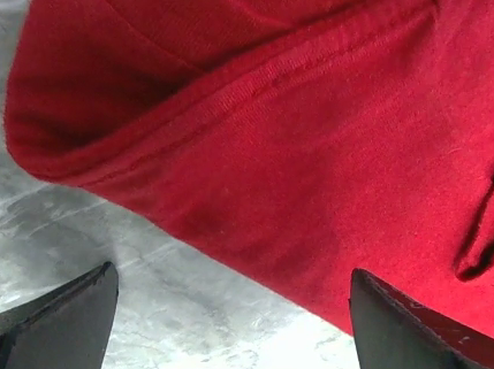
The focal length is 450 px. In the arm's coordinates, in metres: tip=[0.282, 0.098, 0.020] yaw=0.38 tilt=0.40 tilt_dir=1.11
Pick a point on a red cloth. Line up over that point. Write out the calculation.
Red cloth: at (397, 112)
Going straight down, the gripper lands at: (226, 265)
Error right in the picture ~ 0.053 m
Error up in the picture ~ 0.051 m
Picture right, in the arm's axes = (cos(yaw), sin(yaw)) = (cos(0.38), sin(0.38)) = (0.929, 0.371)
Picture up, in the arm's axes = (-sin(yaw), cos(yaw)) = (-0.371, 0.929)
Move = error right * picture right + error up * picture up = 0.053 * (0.929, 0.371) + 0.051 * (-0.371, 0.929) = (0.030, 0.067) m
Goal = tip + move = (0.282, 0.098) + (0.030, 0.067) = (0.312, 0.165) m
Length of the move = sqrt(0.030**2 + 0.067**2) = 0.073 m
Lined up before the move (within 0.02 m)? 0.073 >= 0.02, so no
